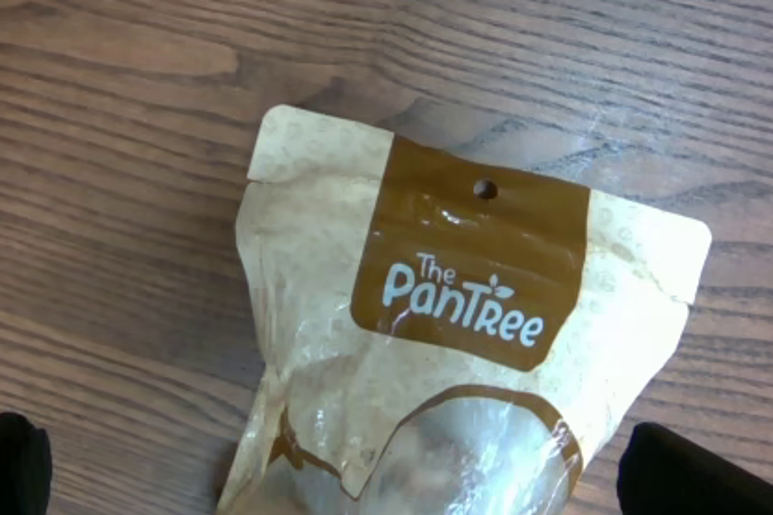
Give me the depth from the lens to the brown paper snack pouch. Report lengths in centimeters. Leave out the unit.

18.4

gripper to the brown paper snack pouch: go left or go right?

right

